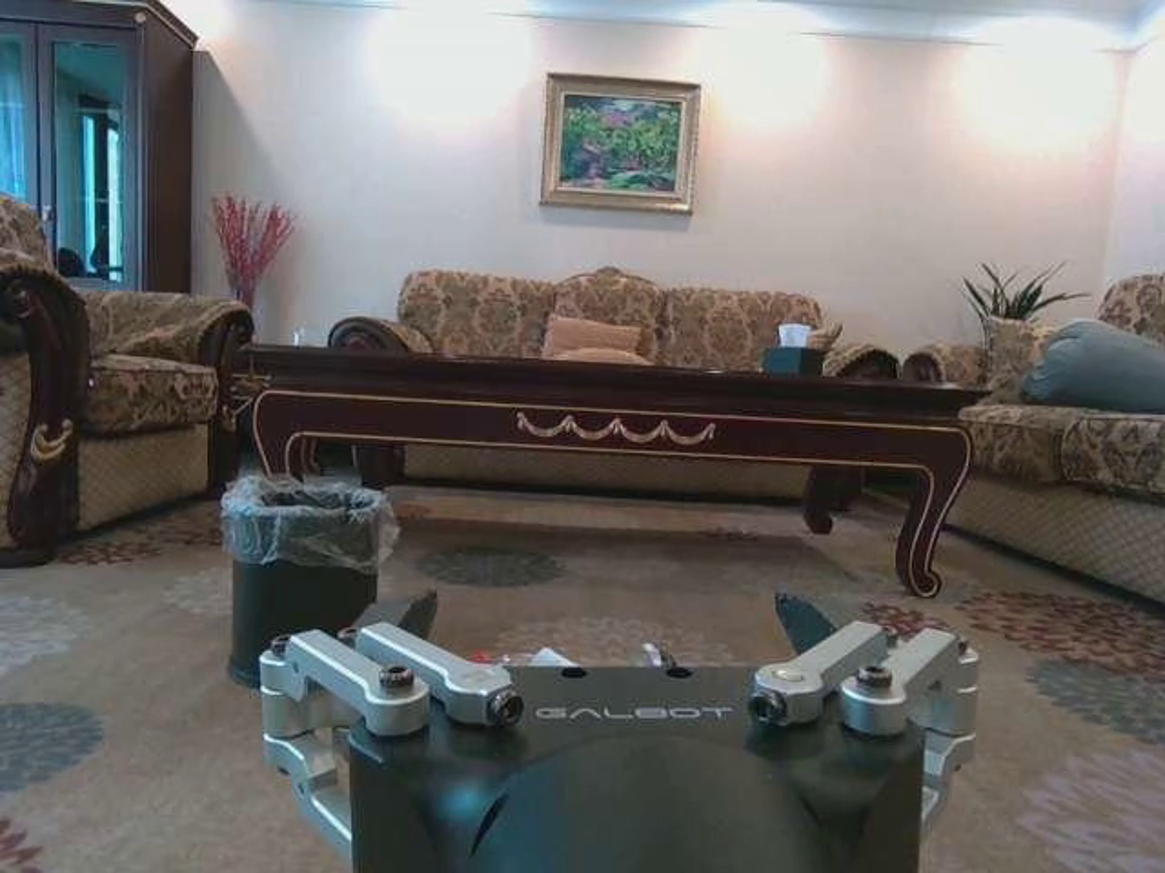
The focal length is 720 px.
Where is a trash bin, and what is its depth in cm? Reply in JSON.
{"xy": [310, 546], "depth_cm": 100.8}
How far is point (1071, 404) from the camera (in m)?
2.150
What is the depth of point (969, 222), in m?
3.717
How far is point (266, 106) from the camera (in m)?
3.629
